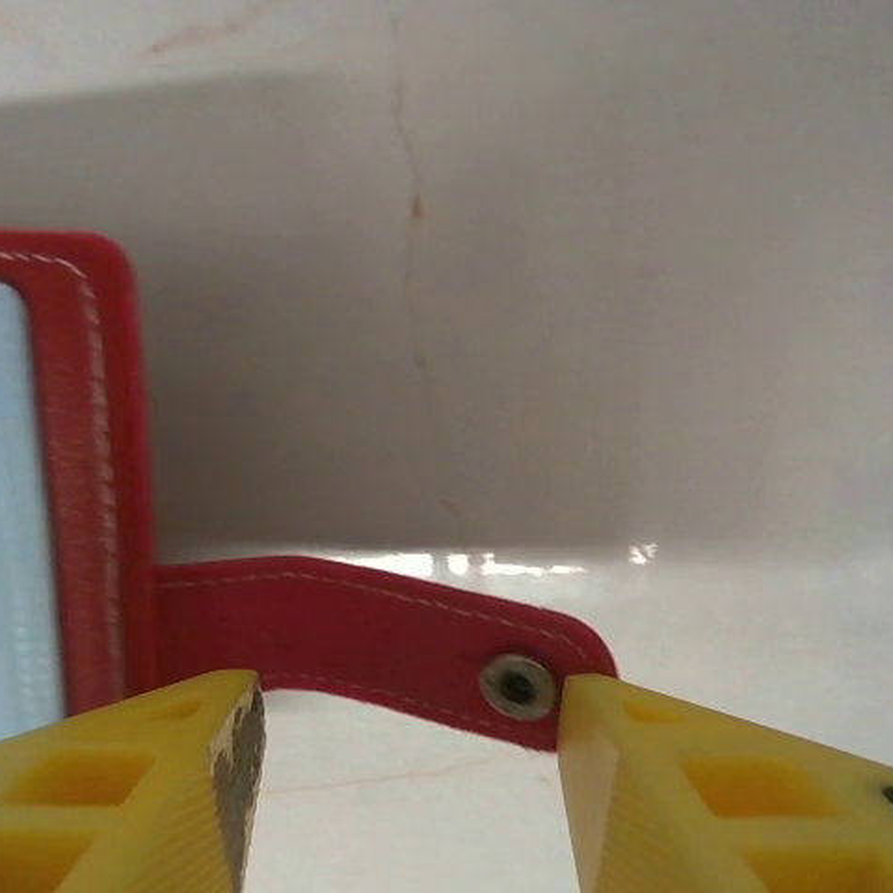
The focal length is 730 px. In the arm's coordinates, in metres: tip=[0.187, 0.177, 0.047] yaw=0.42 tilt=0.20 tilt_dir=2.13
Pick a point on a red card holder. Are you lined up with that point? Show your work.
Red card holder: at (361, 633)
Going straight down, the gripper lands at: (414, 660)
Gap right in the picture ≈ -0.007 m
Gap up in the picture ≈ 0.003 m
Picture right, in the arm's axes = (cos(yaw), sin(yaw)) = (cos(0.42), sin(0.42)) = (0.913, 0.408)
Picture up, in the arm's axes = (-sin(yaw), cos(yaw)) = (-0.408, 0.913)
Move = gap right * picture right + gap up * picture up = -0.007 * (0.913, 0.408) + 0.003 * (-0.408, 0.913) = (-0.008, 0.000) m
New position = tip + move = (0.187, 0.177) + (-0.008, 0.000) = (0.179, 0.177) m
Length of the move = sqrt((-0.008)^2 + 0.000^2) = 0.008 m
Lined up (within 0.02 m)? 0.008 < 0.02, so yes
